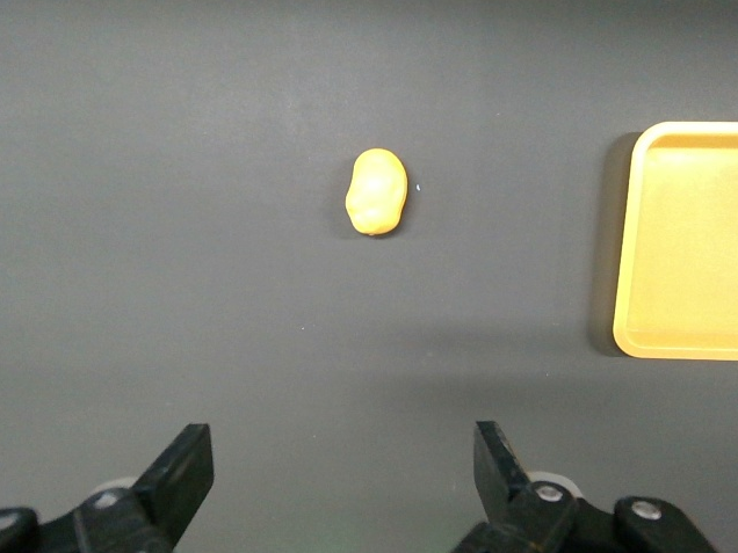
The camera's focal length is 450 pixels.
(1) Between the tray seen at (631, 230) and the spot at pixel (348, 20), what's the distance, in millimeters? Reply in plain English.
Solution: The actual distance between the tray seen at (631, 230) and the spot at pixel (348, 20) is close to 393 mm.
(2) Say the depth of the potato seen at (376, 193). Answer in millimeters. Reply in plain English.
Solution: Measured from the camera, the potato seen at (376, 193) is 483 mm away.
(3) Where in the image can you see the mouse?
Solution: No mouse in view, so I can't say.
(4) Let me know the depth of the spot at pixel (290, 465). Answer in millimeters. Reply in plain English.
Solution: From the lens, the spot at pixel (290, 465) is about 595 mm away.
